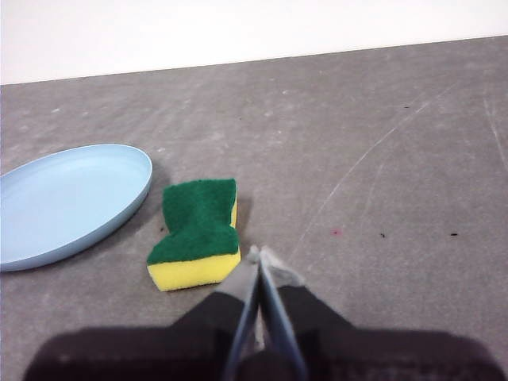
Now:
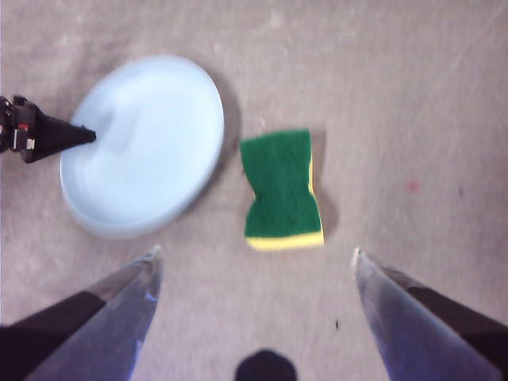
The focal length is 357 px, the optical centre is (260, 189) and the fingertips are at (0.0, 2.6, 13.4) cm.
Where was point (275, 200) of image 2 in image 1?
[191, 226]
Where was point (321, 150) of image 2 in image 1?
[246, 210]
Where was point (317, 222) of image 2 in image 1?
[235, 243]
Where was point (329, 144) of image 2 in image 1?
[255, 205]
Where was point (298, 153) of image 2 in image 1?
[222, 193]
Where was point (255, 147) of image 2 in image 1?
[179, 188]
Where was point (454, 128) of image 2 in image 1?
[369, 192]
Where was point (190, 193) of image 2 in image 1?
[90, 234]
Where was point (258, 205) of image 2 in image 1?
[170, 236]
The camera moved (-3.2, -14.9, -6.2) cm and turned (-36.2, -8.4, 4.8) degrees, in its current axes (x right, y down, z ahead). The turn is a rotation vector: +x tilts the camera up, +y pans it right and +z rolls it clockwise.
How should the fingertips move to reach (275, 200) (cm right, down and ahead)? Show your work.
Match in image 1: (191, 226)
Lens distortion: small
With the camera's turn undone = (191, 226) rotated by (36.2, 8.4, -4.8) degrees = (233, -13)
Shift in y = -13 - 200 = -213 px
Pixels from centre = -13 - 189 = -202 px
Depth = (focal length * move down - pixels from centre * move ahead) / shift = (357 * (-14.9) - (-202) * (-6.2)) / (-213) = (-5319.3 - 1252.4) / (-213) = -6571.7 / (-213) = 30.9 cm
Right of the camera = (x - centre x) * depth / focal length = (275 - 260) * 30.9 / 357 = 1.3 cm
Down from the camera = (y - centre y) * depth / focal length = (200 - 189) * 30.9 / 357 = 1.0 cm
Offset = (right, down, depth) - fingertips = (1.3, 1.0, 30.9) - (0.0, 2.6, 13.4) = (1.3, -1.6, 17.5) cm
Is that point where the fingertips would close? no
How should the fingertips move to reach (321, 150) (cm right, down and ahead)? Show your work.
Match in image 1: (246, 210)
Lens distortion: small
With the camera's turn undone = (246, 210) rotated by (36.2, 8.4, -4.8) degrees = (294, -43)
Shift in y = -43 - 150 = -193 px
Pixels from centre = -43 - 189 = -232 px
Depth = (focal length * move down - pixels from centre * move ahead) / shift = (357 * (-14.9) - (-232) * (-6.2)) / (-193) = (-5319.3 - 1438.4) / (-193) = -6757.7 / (-193) = 35.0 cm
Right of the camera = (x - centre x) * depth / focal length = (321 - 260) * 35.0 / 357 = 6.0 cm
Down from the camera = (y - centre y) * depth / focal length = (150 - 189) * 35.0 / 357 = -3.8 cm
Offset = (right, down, depth) - fingertips = (6.0, -3.8, 35.0) - (0.0, 2.6, 13.4) = (6.0, -6.4, 21.6) cm
Is that point where the fingertips would close? no
